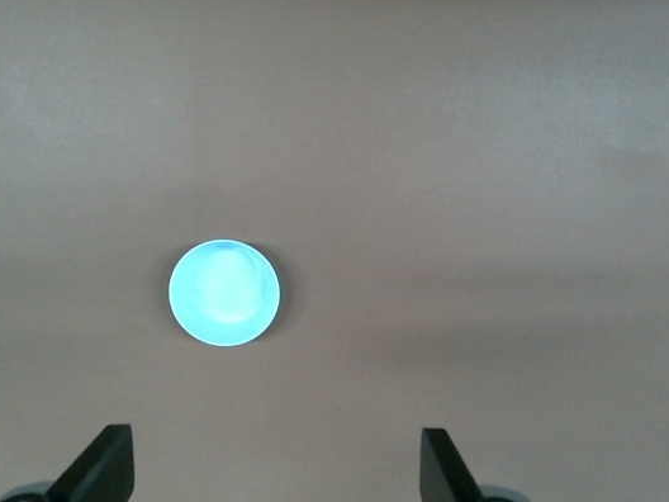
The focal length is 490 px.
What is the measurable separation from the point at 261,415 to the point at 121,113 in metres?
0.39

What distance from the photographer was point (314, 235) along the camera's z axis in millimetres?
570

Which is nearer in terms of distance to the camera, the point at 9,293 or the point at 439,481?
the point at 439,481

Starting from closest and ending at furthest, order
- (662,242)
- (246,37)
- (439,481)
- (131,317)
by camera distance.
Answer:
(439,481) → (246,37) → (131,317) → (662,242)

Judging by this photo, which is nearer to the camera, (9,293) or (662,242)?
(9,293)

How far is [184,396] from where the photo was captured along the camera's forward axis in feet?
1.93

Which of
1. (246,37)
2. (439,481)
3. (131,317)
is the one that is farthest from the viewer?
(131,317)

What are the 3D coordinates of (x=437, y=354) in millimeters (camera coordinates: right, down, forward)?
(126, 127, 606)

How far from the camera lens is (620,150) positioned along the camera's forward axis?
58.3cm

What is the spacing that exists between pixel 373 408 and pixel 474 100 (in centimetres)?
38.5

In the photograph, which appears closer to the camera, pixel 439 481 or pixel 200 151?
pixel 439 481

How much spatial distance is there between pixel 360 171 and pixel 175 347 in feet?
0.99

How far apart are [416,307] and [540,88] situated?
0.941 feet

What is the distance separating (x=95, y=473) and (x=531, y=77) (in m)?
0.58

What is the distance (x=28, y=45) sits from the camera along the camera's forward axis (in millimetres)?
509

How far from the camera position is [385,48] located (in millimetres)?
542

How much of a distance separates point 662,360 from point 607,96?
337 millimetres

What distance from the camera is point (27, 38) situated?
0.51 m

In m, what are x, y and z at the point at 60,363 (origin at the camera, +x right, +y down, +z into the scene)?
(-0.330, 0.135, 0.569)

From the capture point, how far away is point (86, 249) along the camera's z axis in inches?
21.67

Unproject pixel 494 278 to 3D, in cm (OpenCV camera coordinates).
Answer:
(19.2, 3.3, 59.6)

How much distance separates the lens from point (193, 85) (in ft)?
1.74

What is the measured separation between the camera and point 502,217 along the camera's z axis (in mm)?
585
